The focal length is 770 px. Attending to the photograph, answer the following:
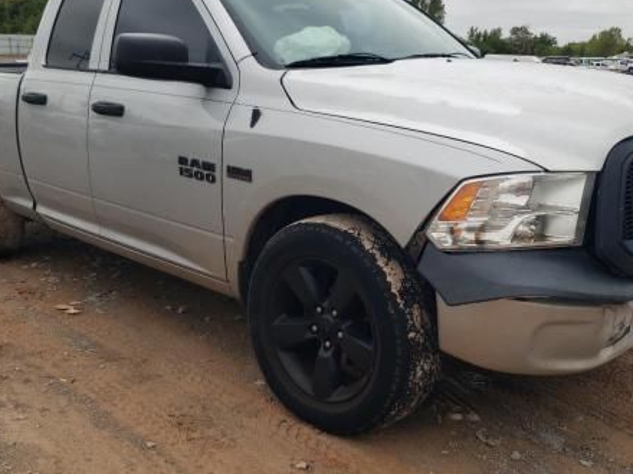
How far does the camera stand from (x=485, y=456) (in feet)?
9.74

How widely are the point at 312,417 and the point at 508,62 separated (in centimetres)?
191

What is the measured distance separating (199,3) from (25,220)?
8.54ft

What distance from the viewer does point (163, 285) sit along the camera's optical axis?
4.88 meters

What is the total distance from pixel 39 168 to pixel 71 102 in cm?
56

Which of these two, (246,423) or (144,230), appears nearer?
(246,423)

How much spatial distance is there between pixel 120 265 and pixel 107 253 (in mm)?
315

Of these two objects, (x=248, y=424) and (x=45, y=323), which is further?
(x=45, y=323)

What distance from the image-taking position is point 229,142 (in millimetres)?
3204

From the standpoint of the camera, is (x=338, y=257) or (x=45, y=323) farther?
(x=45, y=323)

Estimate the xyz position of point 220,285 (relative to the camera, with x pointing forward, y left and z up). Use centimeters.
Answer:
(352, 43, -22)

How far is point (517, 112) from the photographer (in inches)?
103

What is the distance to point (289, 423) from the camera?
3153 mm

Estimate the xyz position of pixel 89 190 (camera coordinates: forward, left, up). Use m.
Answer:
(4.06, 1.19, 0.25)

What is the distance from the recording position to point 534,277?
239cm

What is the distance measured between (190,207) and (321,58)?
2.89ft

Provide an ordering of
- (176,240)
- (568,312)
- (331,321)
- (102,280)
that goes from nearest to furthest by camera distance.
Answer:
(568,312), (331,321), (176,240), (102,280)

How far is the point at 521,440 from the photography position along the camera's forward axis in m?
3.08

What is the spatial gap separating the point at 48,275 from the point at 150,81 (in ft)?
6.63

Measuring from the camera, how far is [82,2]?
433 centimetres

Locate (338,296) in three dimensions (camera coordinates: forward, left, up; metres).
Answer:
(2.85, -0.08, -0.22)

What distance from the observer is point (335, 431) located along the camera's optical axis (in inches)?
117

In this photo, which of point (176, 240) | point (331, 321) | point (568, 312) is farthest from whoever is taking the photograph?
point (176, 240)
